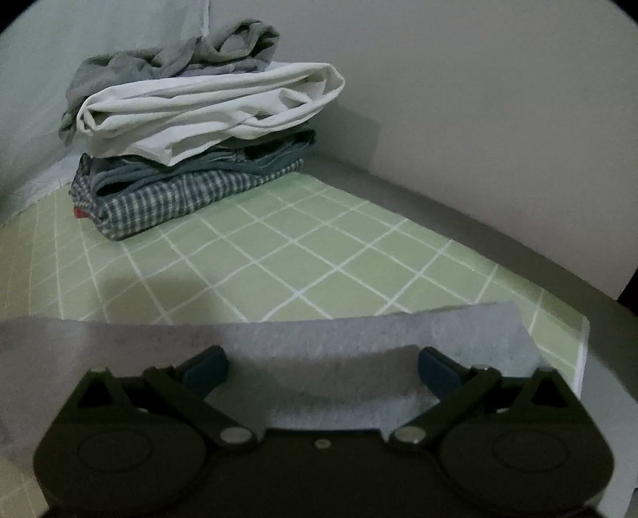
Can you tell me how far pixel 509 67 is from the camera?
0.565 ft

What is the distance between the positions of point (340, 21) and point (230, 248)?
0.938 feet

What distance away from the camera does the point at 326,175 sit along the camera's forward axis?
1.079ft

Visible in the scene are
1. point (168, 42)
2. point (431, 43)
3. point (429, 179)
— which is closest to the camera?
point (168, 42)

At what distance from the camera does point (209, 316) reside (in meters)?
0.169

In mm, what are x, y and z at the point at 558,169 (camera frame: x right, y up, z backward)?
(203, 92, -188)

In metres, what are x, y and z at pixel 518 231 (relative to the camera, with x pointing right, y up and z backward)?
(0.187, 0.041, -0.242)

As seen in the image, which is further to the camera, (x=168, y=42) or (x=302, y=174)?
(x=302, y=174)

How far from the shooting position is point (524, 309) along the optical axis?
0.588 ft

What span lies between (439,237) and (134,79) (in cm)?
27.8

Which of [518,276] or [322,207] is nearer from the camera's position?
[518,276]

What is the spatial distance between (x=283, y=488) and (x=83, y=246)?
0.989ft

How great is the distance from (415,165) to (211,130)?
207 mm

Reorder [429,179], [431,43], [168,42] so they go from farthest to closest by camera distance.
1. [429,179]
2. [431,43]
3. [168,42]

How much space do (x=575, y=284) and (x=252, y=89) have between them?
1.086 feet

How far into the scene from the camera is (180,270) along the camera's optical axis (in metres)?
0.199

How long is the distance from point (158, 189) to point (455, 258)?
0.847 ft

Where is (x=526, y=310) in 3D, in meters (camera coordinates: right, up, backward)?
(0.145, -0.026, -0.179)

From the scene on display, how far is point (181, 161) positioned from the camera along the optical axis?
0.238m

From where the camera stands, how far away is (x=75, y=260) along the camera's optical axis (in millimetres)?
205

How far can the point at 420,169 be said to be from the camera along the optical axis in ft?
0.956

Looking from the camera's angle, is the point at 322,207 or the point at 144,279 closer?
the point at 144,279

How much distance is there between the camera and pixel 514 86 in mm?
180
